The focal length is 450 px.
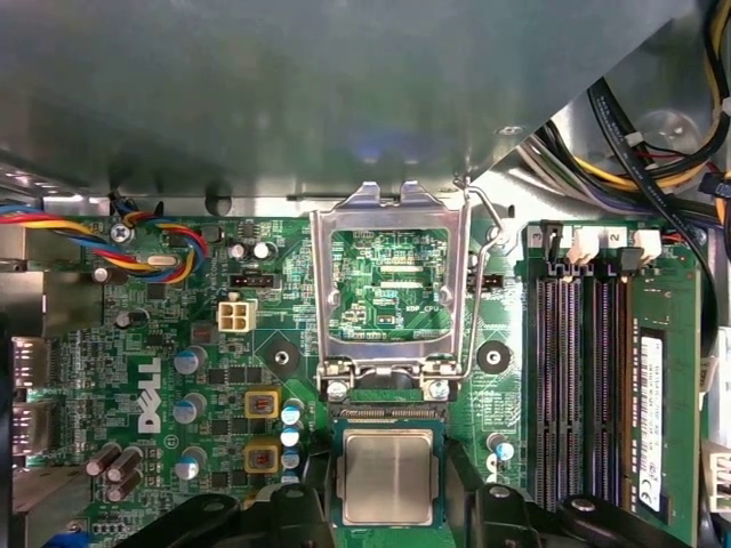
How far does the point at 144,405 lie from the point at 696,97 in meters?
0.241

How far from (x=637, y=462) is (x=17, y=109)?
0.635 feet

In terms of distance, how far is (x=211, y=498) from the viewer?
0.336ft

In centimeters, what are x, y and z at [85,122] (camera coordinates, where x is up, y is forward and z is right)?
(3.2, 9.0, -5.6)

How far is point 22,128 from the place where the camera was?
0.094 m

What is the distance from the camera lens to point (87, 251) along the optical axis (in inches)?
6.22

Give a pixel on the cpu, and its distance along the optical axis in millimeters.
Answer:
(388,462), 151 millimeters

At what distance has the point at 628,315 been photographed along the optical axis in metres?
0.156

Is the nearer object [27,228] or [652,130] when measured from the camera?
[27,228]

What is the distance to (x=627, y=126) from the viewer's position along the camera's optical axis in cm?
17.0

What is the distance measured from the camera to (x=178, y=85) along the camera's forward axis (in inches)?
2.87

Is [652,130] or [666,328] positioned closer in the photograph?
[666,328]

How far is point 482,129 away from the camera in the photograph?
9.4cm

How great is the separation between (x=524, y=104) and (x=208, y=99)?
56 millimetres

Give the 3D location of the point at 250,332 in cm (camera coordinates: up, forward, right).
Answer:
(-1.9, 16.1, -4.1)

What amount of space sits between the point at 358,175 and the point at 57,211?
0.115m

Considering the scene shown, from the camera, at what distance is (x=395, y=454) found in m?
0.151

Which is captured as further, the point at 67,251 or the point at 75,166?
the point at 67,251
